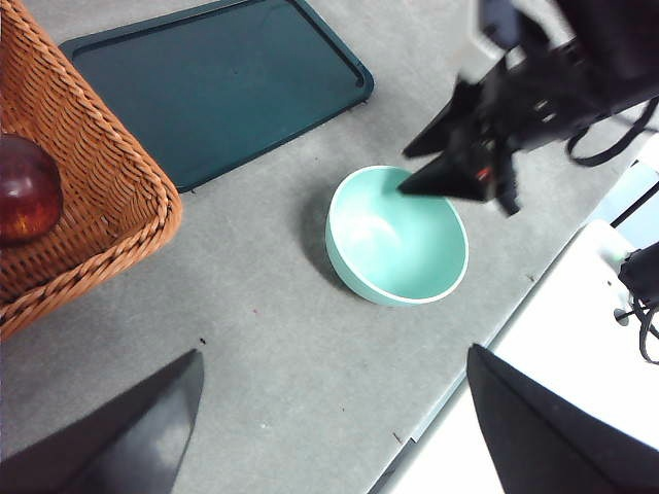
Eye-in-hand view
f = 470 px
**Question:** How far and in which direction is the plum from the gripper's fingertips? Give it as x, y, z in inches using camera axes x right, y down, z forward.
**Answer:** [-7.1, -2.5, 5.8]

